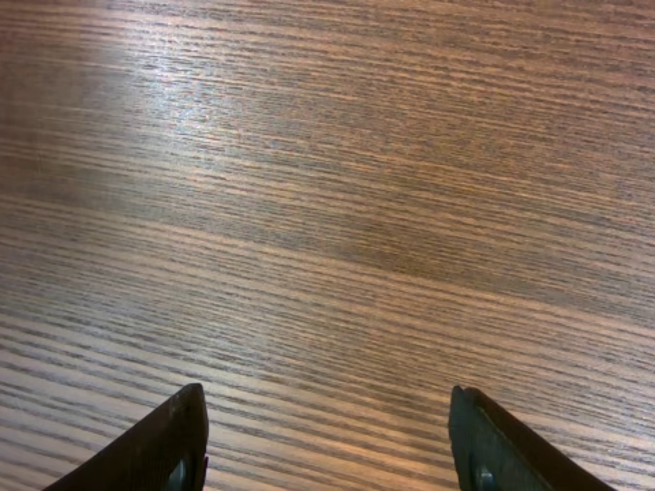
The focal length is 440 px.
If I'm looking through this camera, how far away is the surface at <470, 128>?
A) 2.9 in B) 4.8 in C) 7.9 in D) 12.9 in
B) 4.8 in
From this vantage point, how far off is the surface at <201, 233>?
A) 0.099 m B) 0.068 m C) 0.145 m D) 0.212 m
C) 0.145 m
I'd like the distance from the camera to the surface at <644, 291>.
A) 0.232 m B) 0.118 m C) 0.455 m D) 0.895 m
B) 0.118 m
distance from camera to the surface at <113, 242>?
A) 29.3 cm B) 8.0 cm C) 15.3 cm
C) 15.3 cm
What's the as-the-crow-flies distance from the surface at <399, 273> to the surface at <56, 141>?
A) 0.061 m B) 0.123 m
B) 0.123 m
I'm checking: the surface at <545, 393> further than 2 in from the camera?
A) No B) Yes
B) Yes
